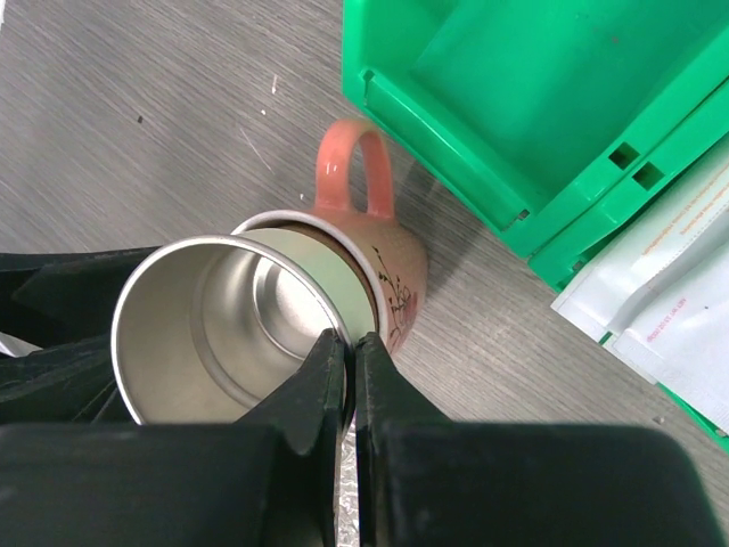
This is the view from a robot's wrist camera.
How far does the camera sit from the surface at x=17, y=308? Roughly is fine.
Around 0.21 meters.
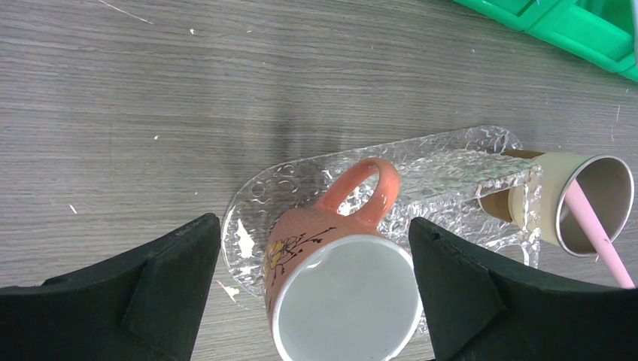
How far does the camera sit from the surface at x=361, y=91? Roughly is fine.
Around 0.25 meters.
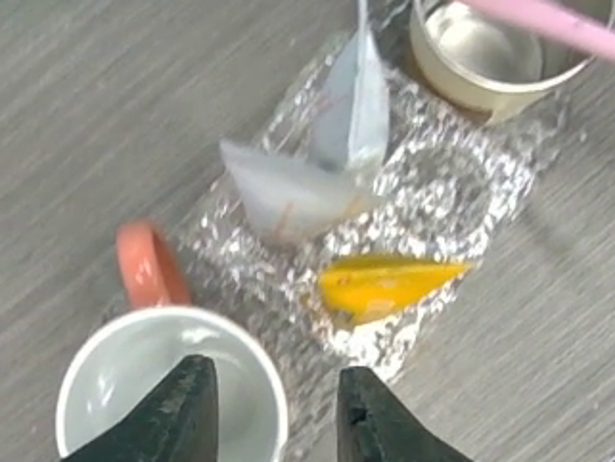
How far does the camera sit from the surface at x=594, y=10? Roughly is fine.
Around 0.34 meters.
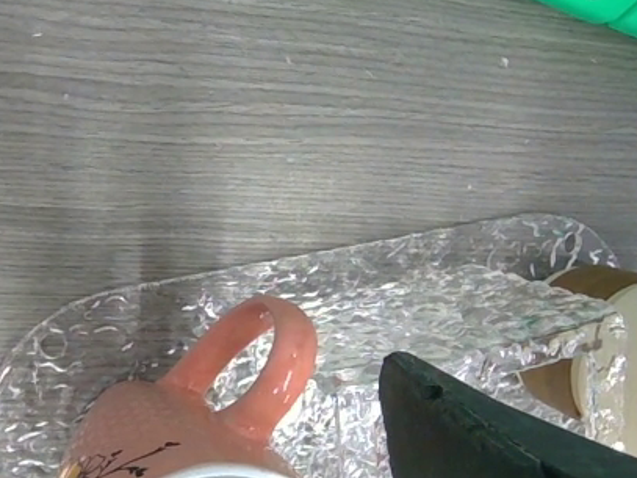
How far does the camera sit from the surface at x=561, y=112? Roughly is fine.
Around 0.32 meters.
